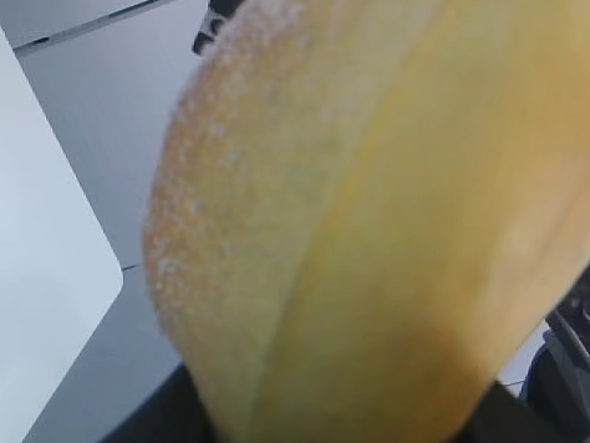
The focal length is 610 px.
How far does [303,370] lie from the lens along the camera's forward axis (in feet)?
0.249

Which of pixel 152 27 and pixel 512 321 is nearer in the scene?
pixel 512 321

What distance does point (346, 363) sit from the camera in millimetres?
76

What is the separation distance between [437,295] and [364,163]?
0.019 meters

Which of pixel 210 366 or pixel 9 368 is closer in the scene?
pixel 210 366

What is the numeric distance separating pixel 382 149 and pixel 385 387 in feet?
0.100

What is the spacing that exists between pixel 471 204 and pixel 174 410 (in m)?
0.050

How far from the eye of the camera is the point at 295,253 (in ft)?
0.238

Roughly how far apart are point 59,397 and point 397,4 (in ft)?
4.019

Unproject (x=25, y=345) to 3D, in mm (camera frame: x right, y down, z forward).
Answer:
(-235, 108, 552)

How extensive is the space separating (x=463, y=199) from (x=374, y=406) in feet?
0.094

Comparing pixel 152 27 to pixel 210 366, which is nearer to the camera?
pixel 210 366

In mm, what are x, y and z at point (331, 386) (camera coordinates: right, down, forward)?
(5, 21, 77)

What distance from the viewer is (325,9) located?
73 mm

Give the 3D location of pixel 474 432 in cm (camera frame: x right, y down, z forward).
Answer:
(2.3, 2.7, 8.0)

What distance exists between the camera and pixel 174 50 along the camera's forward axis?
2.803 feet

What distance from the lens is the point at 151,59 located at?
2.823 ft

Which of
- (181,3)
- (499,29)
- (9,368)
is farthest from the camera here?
(181,3)

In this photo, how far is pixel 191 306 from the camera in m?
0.083

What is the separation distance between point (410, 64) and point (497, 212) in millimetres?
20

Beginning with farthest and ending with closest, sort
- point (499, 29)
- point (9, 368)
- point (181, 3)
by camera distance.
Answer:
point (181, 3)
point (9, 368)
point (499, 29)

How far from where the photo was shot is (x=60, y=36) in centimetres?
85.0

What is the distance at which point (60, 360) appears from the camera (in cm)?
59.5
